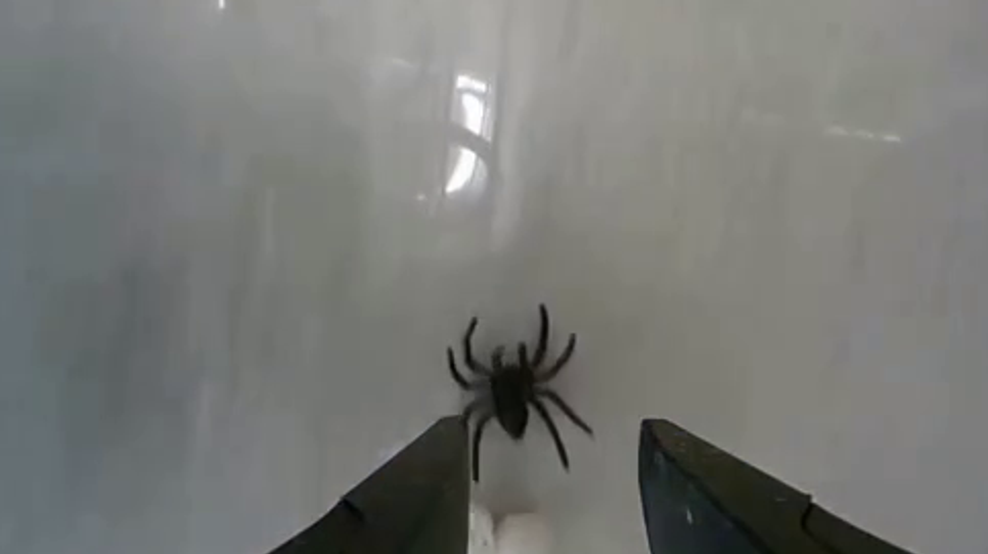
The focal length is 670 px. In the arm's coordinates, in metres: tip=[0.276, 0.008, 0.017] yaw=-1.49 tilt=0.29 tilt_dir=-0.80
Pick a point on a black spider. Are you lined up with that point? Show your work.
Black spider: at (512, 385)
Going straight down, the gripper lands at: (520, 408)
Gap right in the image ≈ -0.002 m
Gap up in the image ≈ 0.004 m
Image right, in the arm's axes = (cos(yaw), sin(yaw)) = (cos(-1.49), sin(-1.49)) = (0.081, -0.997)
Image up, in the arm's axes = (-sin(yaw), cos(yaw)) = (0.997, 0.081)
Move = gap right × image right + gap up × image up = -0.002 × (0.081, -0.997) + 0.004 × (0.997, 0.081) = (0.004, 0.002) m
Goal = tip + move = (0.276, 0.008) + (0.004, 0.002) = (0.280, 0.010) m
Distance to move = √(0.004² + 0.002²) = 0.004 m
Lined up (within 0.02 m)? 0.004 < 0.02, so yes
